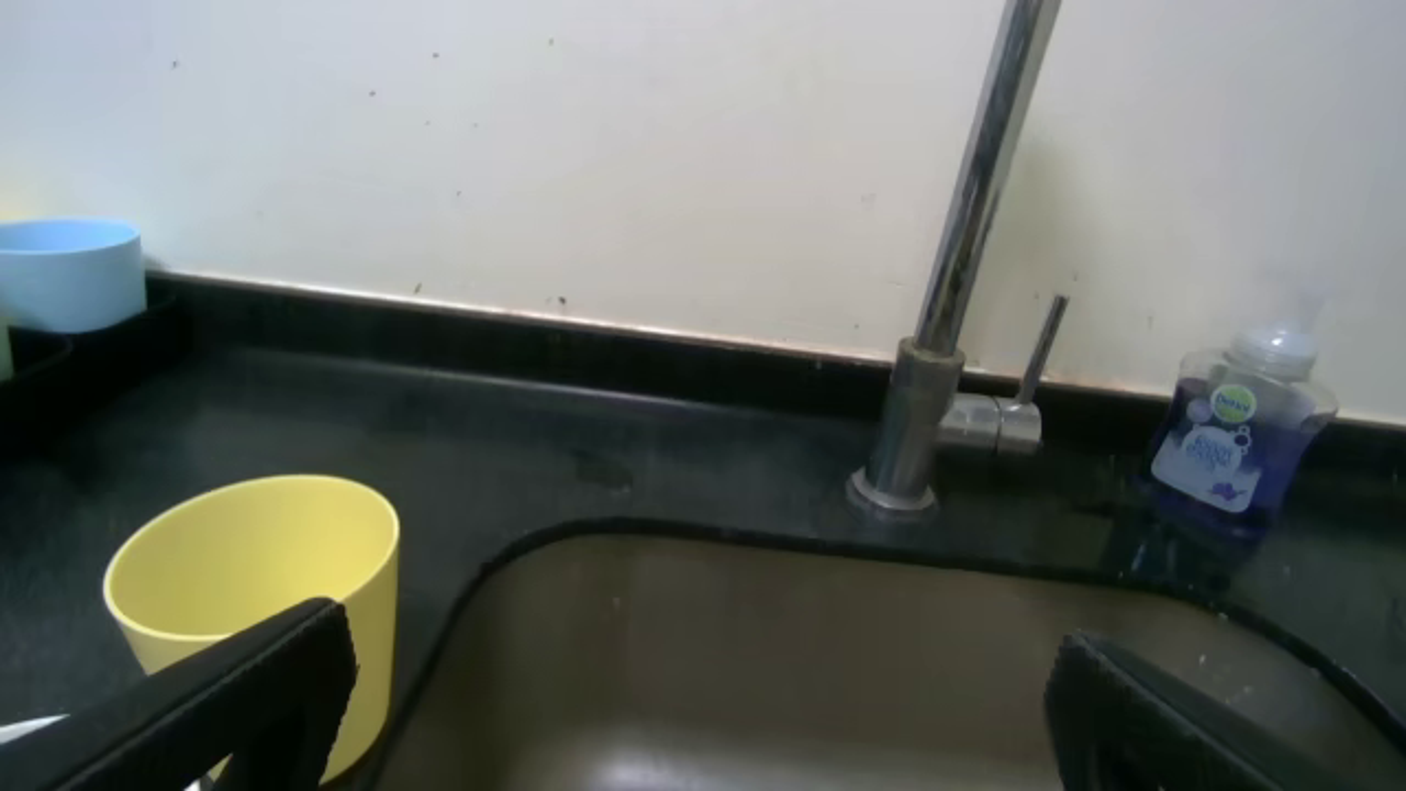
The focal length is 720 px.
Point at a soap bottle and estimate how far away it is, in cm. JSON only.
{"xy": [1246, 418], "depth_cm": 42.2}
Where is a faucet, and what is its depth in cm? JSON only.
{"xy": [934, 414], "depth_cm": 39.9}
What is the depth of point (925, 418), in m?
0.401
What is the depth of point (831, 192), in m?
0.465
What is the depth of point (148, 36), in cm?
43.6
